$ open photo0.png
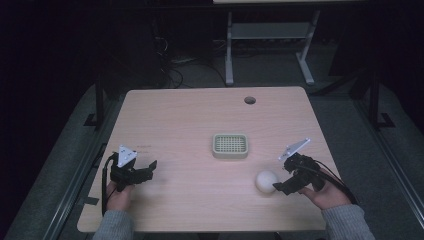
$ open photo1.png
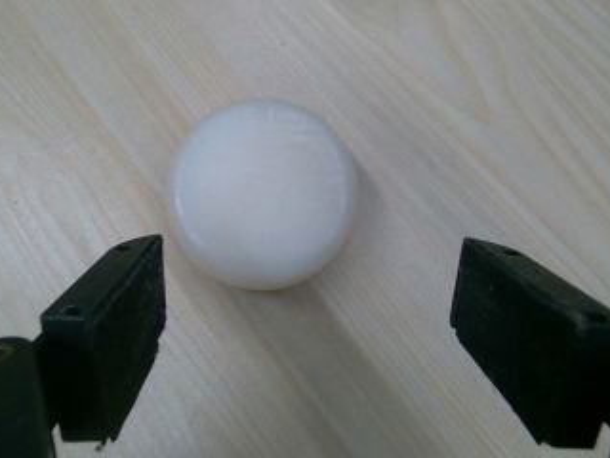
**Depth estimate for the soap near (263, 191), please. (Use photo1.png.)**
5.3 inches

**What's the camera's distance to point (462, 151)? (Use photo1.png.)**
7.2 inches

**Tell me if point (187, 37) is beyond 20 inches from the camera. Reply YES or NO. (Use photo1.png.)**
NO

